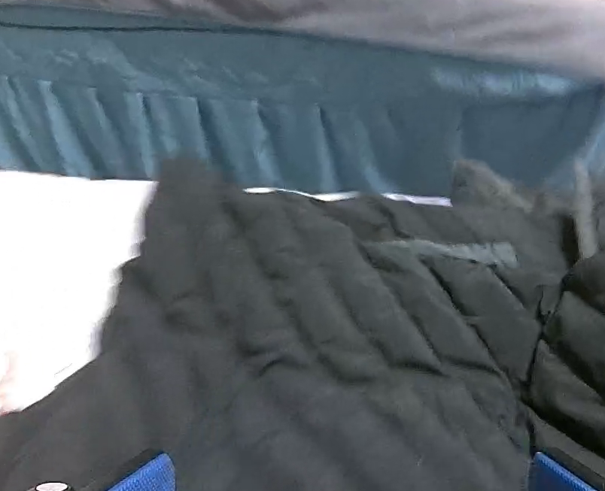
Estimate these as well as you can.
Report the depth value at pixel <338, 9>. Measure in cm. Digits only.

62.1

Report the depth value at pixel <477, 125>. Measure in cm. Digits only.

65.6

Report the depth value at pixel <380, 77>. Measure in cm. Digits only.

65.9

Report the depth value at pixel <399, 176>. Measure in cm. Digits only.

75.5

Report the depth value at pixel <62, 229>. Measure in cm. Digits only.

29.2

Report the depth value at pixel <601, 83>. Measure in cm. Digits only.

55.4

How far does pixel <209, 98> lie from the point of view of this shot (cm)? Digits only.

76.8

